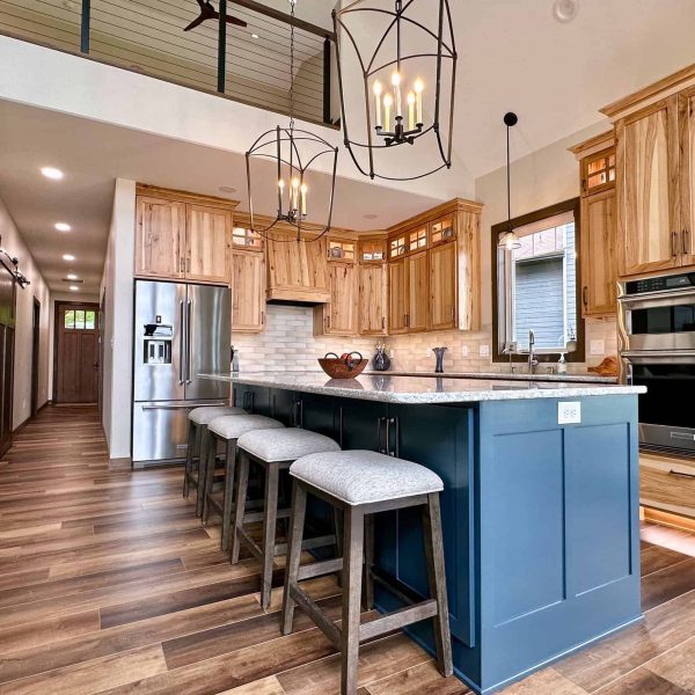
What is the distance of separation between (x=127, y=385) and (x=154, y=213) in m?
1.70

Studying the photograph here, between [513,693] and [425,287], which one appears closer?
[513,693]

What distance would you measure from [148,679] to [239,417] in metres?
1.49

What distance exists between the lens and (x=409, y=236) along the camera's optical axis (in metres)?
5.90

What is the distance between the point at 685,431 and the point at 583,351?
1.36m

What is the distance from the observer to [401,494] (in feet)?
4.77

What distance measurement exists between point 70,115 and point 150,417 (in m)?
2.62

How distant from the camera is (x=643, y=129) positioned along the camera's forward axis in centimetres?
310

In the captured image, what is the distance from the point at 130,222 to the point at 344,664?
4.36m

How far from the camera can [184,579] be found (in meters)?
2.22

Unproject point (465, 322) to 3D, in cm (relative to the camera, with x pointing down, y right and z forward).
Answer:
(-27, 127, 516)

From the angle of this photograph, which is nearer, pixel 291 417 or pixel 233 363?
pixel 291 417

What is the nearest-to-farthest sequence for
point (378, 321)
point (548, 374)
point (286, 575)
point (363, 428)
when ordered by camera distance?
point (286, 575)
point (363, 428)
point (548, 374)
point (378, 321)

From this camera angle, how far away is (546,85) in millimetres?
4141

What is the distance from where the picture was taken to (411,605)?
1576mm

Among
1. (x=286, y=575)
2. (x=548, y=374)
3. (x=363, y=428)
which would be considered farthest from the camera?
(x=548, y=374)

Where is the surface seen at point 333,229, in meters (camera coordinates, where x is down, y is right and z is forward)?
(-1.52, -0.19, 6.16)

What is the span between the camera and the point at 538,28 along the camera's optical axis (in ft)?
12.6

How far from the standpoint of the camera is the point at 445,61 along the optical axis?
446 cm

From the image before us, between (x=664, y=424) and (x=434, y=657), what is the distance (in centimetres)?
221

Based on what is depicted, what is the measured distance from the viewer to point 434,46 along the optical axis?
451 cm

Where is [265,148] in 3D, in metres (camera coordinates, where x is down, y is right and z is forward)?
(-1.73, -0.71, 4.14)

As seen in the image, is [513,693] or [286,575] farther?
[286,575]
